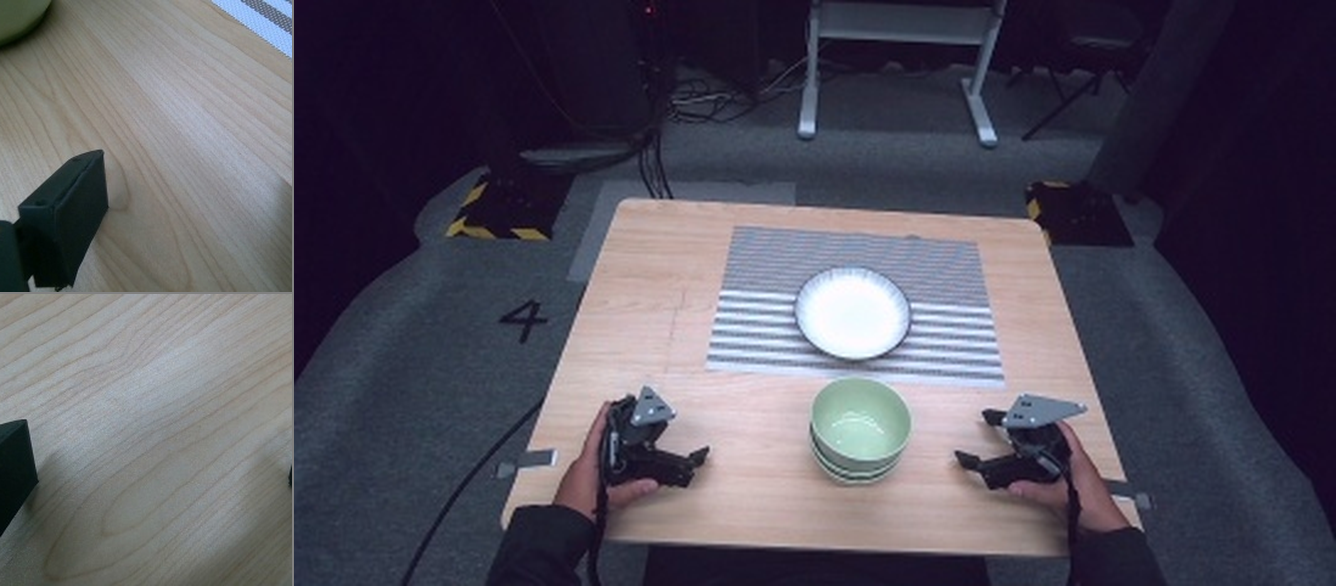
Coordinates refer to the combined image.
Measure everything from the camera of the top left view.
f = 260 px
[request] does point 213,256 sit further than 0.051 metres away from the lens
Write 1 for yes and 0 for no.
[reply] 1
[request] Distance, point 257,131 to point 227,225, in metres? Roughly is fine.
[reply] It comes to 0.05 metres.
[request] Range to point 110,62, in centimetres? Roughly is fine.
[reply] That's 14 centimetres.
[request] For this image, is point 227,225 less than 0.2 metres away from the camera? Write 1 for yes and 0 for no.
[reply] 1
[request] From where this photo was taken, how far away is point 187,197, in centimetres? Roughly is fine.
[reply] About 10 centimetres.
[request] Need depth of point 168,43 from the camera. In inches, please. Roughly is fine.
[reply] It's roughly 6 inches from the lens.
